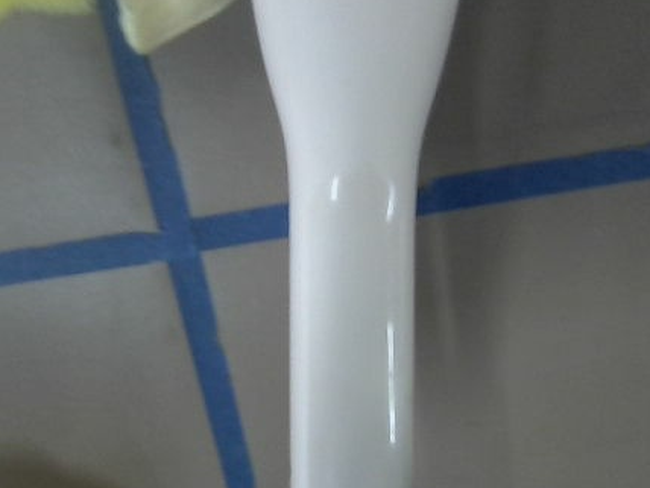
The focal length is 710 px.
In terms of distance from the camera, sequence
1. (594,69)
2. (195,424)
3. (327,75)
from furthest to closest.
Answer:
1. (195,424)
2. (594,69)
3. (327,75)

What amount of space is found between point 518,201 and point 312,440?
0.097 meters

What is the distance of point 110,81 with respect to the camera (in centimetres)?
17.6

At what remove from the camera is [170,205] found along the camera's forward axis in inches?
7.42

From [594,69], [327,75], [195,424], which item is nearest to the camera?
[327,75]

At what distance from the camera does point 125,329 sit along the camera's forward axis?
201 mm

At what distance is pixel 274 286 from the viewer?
7.83 inches

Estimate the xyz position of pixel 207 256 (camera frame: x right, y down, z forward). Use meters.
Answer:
(-0.033, 0.003, 0.194)

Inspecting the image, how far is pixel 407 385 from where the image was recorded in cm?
13.1

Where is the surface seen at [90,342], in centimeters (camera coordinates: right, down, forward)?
(-6.9, 2.9, 20.2)

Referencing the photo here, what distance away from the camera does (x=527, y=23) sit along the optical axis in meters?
0.177

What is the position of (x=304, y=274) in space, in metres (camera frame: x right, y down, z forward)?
(-0.004, 0.006, 0.130)

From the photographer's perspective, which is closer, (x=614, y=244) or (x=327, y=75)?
(x=327, y=75)

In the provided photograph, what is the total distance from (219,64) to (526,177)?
3.36 inches

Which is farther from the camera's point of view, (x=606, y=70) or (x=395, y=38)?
(x=606, y=70)

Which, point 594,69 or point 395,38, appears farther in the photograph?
point 594,69

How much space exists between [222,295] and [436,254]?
61 millimetres

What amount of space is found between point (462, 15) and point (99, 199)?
103 millimetres

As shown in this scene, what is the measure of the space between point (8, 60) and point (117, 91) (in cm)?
2.7

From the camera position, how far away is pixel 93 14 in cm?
17.0

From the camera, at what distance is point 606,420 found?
22.2 centimetres

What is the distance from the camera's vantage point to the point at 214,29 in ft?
0.568

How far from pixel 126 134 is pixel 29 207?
1.34 inches
